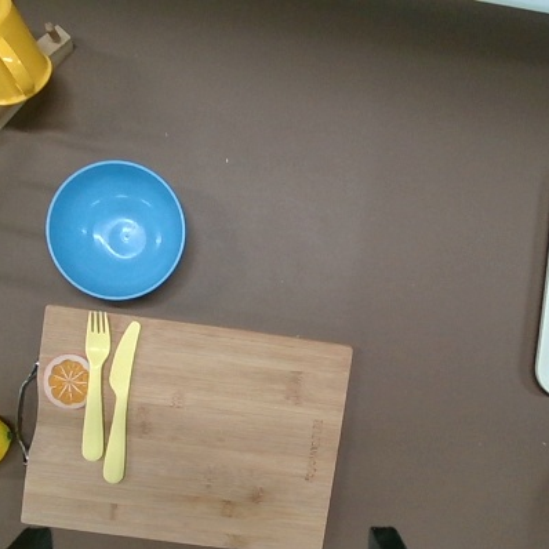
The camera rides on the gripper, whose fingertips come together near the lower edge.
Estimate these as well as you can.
1. Is the wooden cutting board at (236, 410) beyond where the jaws end up after a 70 centimetres advance along their pointing direction? Return JSON.
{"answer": false}
2. my fingertips and the yellow fork at (98, 324), less than 100 centimetres apart? Return JSON.
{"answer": true}
